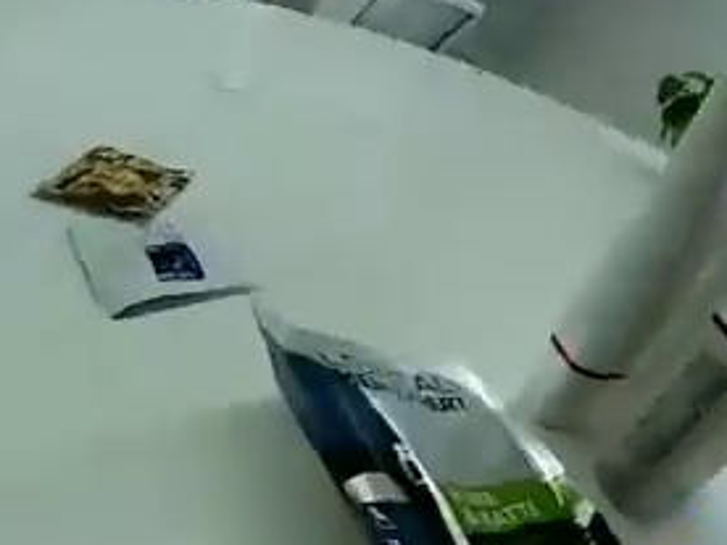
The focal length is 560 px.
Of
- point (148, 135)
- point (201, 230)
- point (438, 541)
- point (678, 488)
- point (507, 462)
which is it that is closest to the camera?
point (438, 541)

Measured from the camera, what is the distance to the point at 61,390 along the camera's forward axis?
0.152 m

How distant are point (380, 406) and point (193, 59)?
461 mm

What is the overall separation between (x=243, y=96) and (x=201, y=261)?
0.255m

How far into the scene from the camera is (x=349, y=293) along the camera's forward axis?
9.74 inches

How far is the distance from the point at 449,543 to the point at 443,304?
0.536ft

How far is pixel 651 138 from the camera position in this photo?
2.453 meters

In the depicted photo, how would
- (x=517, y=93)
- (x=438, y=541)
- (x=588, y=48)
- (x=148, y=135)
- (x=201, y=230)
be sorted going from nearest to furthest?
1. (x=438, y=541)
2. (x=201, y=230)
3. (x=148, y=135)
4. (x=517, y=93)
5. (x=588, y=48)

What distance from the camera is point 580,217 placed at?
0.490m

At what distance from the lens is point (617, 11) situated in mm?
2578

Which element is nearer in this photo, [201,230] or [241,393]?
[241,393]

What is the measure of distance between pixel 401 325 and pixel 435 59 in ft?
3.141

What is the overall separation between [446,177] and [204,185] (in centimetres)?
20.9

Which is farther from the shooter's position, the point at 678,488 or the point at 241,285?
the point at 241,285

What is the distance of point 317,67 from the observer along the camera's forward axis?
2.028 ft

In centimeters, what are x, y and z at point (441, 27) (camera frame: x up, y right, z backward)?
(64.8, 17.9, -135.4)

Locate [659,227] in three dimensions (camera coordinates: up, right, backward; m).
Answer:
(0.018, 0.098, -0.169)

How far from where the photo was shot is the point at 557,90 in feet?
9.562

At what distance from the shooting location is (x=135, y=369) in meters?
0.170

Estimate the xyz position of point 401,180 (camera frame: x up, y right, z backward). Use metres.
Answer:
(0.065, 0.026, -0.390)

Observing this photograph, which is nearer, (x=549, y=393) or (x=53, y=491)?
(x=53, y=491)

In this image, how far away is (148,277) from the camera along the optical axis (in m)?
0.209
